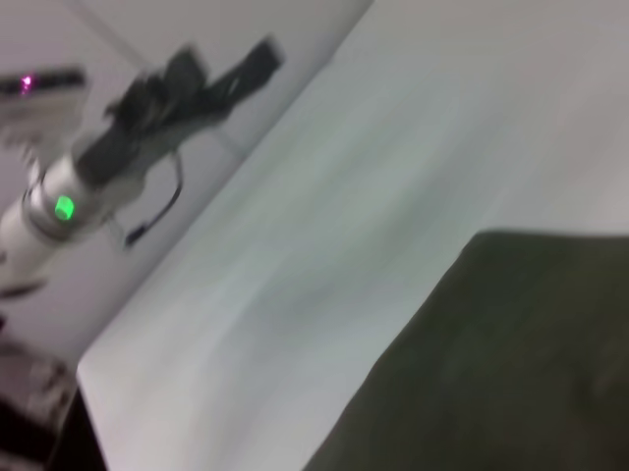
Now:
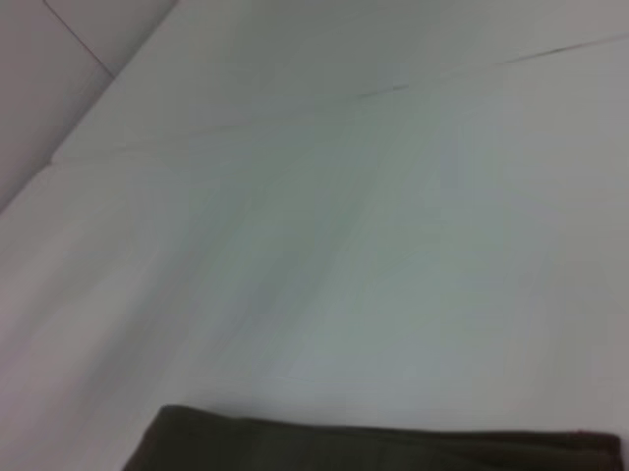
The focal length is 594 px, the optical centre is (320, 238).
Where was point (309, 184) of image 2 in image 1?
[612, 47]
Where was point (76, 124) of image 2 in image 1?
[350, 20]
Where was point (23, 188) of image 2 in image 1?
[305, 80]
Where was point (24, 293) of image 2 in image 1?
[319, 162]
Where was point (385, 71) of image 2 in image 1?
out of view
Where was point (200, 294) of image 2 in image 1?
[492, 152]
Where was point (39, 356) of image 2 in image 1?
[340, 207]
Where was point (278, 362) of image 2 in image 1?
[581, 203]
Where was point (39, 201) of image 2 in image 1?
[323, 89]
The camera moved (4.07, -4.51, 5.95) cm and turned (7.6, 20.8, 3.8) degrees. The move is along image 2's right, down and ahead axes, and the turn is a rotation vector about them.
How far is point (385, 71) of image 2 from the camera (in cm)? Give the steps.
In image 1: out of view, so can't triangulate
Depth by eye ≈ 47.9 cm
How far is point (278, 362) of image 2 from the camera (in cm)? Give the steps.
In image 1: (581, 203)
Lens distortion: small
With the camera's turn undone = (581, 203) rotated by (-7.6, -20.8, -3.8) degrees = (350, 273)
Shift in y = 273 - 362 = -89 px
Pixels from centre = 273 - 238 = 35 px
Depth = (focal length × move down - pixels from centre × move ahead) / shift = (594 × (-4.51) - 35 × 5.95) / (-89) = (-2678.94 - 208.25) / (-89) = -2887.19 / (-89) = 32.4 cm
